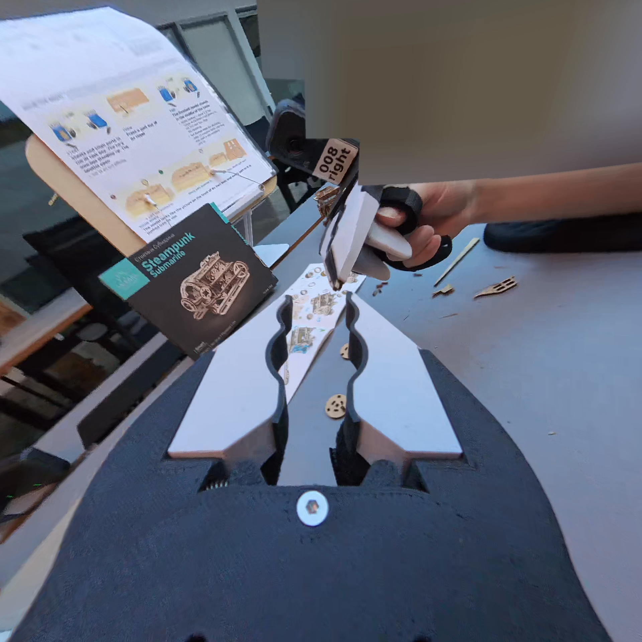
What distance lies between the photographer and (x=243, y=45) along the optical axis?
4.242m

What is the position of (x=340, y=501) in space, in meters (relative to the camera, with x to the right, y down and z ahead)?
(0.004, 0.034, 0.051)

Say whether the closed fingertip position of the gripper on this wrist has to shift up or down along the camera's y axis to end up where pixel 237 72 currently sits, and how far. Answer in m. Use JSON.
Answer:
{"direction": "up", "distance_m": 3.986}

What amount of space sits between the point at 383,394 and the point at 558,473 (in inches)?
6.99

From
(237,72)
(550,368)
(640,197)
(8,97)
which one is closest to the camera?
(550,368)

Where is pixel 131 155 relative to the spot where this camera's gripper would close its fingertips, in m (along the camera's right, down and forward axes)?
(-0.300, -0.247, 0.274)

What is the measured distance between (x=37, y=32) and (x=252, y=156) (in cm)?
34.3

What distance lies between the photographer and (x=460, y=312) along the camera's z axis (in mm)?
293

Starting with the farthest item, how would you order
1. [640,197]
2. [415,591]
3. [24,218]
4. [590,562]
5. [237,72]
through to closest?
[237,72] > [24,218] > [640,197] > [590,562] > [415,591]

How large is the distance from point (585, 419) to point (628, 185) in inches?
8.57

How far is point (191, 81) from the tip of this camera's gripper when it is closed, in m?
0.585

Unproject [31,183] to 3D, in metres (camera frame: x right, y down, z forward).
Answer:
(-3.027, -1.439, 2.817)

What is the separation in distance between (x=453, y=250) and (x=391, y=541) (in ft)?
1.320

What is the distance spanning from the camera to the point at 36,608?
0.140 feet

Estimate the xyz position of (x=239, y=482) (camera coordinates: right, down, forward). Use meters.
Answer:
(-0.017, 0.034, 0.057)

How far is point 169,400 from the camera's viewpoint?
76mm

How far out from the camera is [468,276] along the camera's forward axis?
328 mm

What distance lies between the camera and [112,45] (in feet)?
1.427

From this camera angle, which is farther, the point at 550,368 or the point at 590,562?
the point at 550,368

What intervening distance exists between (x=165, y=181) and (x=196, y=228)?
4.74 inches

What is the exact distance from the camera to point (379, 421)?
0.230ft

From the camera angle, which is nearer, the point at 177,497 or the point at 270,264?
the point at 177,497

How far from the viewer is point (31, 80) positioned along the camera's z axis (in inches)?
14.80

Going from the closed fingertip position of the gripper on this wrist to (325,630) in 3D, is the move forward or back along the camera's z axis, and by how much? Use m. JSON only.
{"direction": "back", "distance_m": 0.115}

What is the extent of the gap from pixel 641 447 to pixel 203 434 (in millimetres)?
248

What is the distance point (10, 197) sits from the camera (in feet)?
8.949

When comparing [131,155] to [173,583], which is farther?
[131,155]
